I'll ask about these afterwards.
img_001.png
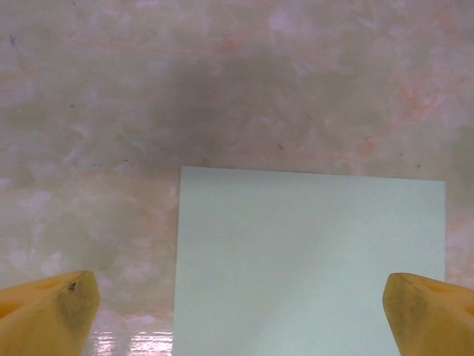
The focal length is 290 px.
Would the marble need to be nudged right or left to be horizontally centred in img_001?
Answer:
Right.
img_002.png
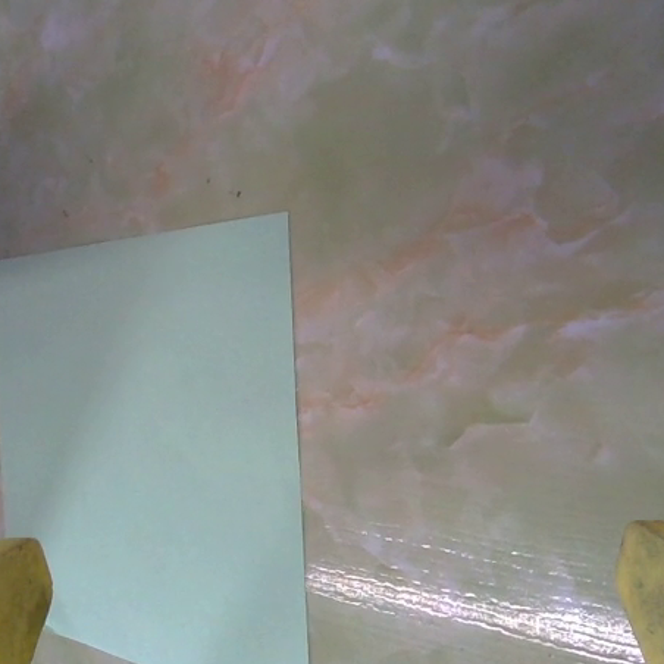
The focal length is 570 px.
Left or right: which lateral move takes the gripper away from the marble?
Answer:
Left.
